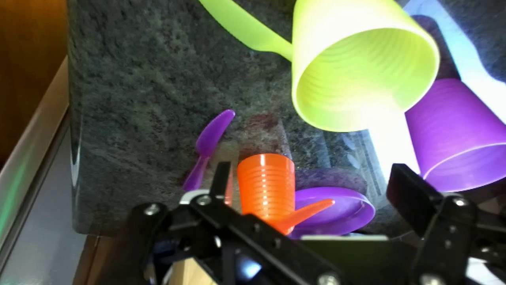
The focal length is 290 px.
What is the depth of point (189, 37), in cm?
22.3
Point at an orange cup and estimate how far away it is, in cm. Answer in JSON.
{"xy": [266, 170], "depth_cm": 34.4}
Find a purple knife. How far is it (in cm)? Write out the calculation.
Pixel: (211, 133)
Endpoints: (195, 143), (212, 152)
Size in pixels = √((212 − 195)² + (152 − 143)²) = 19 px
True size ≈ 2.2 cm
Depth = focal length × true size ÷ size in pixels = 290 × 2.2 ÷ 19 = 33.6 cm
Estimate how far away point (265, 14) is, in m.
0.210
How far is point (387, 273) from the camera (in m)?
0.082
